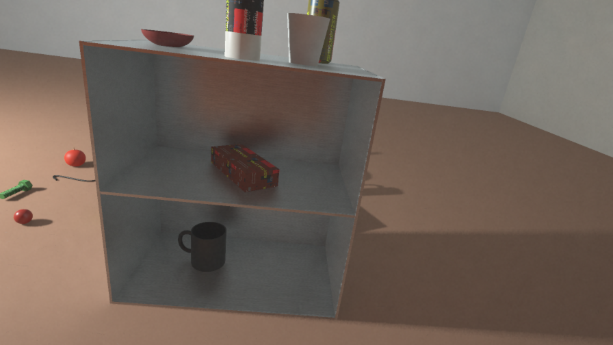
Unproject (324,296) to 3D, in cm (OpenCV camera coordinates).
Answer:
(4.2, 28.7, 77.9)

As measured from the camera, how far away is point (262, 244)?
3.085 feet

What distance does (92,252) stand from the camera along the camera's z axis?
830 mm

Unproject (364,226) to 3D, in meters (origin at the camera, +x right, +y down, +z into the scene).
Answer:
(0.192, 0.178, 1.117)

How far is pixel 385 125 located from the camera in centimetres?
262.8

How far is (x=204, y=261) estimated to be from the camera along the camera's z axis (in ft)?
2.616

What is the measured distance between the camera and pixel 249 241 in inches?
37.21

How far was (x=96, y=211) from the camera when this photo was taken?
1.002 m

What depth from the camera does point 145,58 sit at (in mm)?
728

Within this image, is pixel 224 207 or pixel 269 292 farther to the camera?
pixel 224 207

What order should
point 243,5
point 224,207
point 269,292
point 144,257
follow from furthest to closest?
point 224,207, point 144,257, point 269,292, point 243,5

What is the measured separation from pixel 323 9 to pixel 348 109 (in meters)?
0.235

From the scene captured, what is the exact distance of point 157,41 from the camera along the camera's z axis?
1.988ft

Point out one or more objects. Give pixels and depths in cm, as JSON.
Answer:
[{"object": "ball", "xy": [23, 216], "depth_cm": 88.7}, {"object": "bowl", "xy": [167, 38], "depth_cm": 59.9}, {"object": "bolt", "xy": [16, 189], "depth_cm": 102.6}, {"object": "mug", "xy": [206, 249], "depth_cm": 78.5}]

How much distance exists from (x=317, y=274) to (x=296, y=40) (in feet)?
1.819

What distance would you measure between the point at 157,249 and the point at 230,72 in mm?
485

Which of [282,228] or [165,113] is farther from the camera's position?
[282,228]

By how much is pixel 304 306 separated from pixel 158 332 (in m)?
0.295
